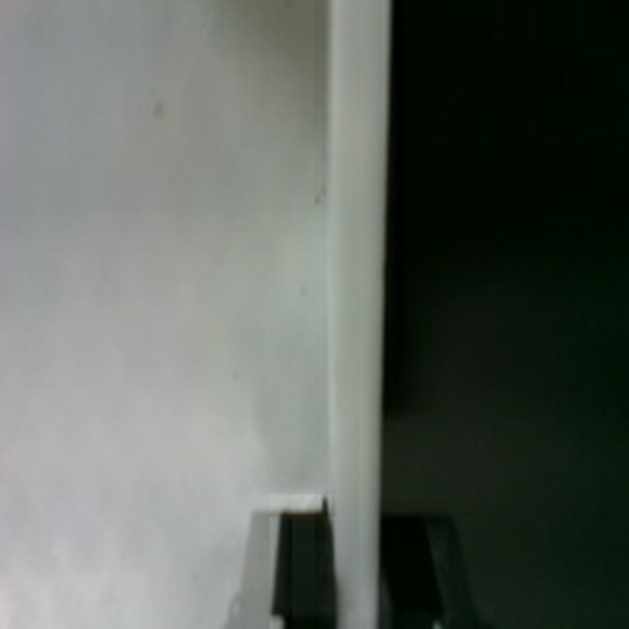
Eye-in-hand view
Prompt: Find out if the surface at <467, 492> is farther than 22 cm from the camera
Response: No.

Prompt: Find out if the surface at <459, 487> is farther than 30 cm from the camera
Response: No.

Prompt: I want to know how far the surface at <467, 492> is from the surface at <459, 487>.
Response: 0.3 cm.

